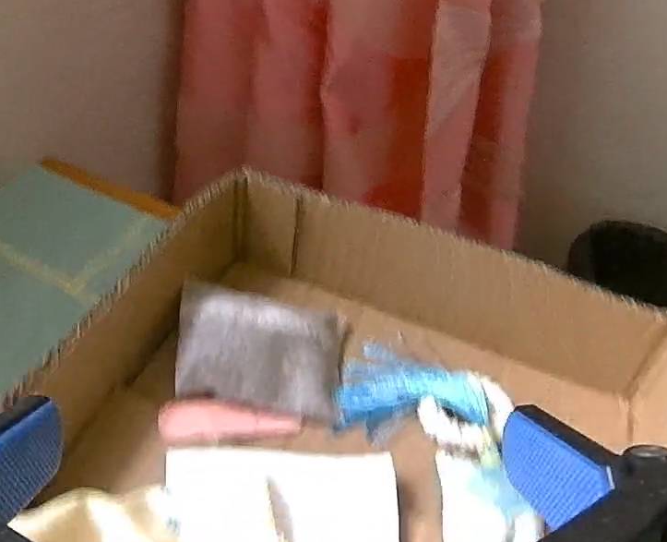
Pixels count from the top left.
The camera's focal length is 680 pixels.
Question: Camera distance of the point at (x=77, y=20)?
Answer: 49.8 centimetres.

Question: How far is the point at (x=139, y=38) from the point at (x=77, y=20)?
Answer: 9.8 centimetres.

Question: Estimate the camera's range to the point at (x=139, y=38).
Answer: 59.1 centimetres.

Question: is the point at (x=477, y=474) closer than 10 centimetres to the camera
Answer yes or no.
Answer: No.

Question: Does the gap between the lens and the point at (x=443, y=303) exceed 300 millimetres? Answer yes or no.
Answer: Yes.

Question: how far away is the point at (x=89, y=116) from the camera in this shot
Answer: 56.5 centimetres.

